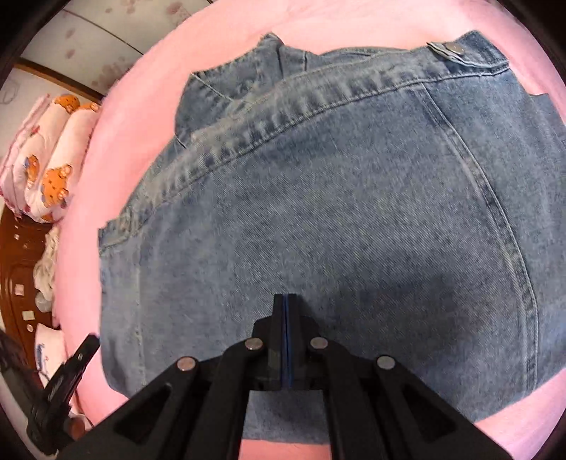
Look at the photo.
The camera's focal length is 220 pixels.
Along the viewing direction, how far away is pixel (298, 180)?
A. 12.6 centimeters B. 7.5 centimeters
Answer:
A.
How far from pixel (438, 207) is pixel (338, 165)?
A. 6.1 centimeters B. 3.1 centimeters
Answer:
A.
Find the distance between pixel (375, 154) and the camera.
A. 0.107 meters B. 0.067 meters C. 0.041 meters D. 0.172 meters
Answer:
A.
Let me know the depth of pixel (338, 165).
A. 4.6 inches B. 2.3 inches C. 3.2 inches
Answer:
A.
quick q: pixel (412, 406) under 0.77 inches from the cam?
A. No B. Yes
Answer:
A.
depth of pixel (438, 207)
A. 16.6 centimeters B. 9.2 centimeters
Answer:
B.
